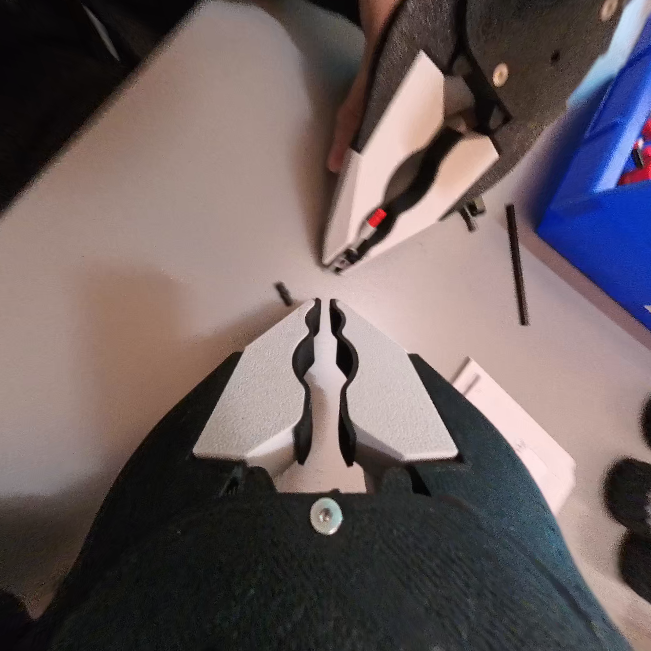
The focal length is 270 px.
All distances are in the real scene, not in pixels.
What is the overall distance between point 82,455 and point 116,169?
6.30 inches

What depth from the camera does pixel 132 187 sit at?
0.16 meters

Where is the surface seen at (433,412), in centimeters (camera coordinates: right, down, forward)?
(2.9, 2.3, 7.3)

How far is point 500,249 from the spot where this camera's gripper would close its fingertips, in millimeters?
158

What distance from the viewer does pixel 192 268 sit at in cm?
16.4

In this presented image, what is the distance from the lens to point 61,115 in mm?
193

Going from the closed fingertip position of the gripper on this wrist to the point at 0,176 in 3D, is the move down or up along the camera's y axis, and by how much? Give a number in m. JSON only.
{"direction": "up", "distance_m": 0.079}

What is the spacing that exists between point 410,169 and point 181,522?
19.2 centimetres

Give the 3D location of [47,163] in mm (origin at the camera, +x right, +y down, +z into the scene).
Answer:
(-178, -103, 175)

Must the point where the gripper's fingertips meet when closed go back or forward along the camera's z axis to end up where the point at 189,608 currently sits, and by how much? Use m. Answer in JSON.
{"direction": "back", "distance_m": 0.113}

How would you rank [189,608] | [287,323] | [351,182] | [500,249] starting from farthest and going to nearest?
[500,249] > [351,182] > [287,323] > [189,608]

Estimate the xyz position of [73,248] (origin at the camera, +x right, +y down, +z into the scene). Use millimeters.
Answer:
(-139, -42, 150)

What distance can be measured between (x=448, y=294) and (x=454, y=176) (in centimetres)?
8.4

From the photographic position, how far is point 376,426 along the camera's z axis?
70mm

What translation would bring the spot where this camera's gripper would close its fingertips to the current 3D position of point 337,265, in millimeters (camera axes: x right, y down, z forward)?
(8, -24, 25)

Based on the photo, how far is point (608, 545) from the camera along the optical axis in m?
0.23

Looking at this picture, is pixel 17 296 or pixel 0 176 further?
pixel 0 176

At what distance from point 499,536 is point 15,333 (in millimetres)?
218

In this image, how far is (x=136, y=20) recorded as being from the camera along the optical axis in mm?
191

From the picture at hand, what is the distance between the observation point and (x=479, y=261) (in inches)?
8.25

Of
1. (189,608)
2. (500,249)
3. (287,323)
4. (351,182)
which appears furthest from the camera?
(500,249)

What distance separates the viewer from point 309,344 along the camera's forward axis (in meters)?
0.10

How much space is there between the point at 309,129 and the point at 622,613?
1.475ft

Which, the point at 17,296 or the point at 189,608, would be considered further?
the point at 17,296

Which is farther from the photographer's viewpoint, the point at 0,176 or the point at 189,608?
the point at 0,176

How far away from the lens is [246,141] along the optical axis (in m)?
0.17

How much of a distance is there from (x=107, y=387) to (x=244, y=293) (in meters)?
0.09
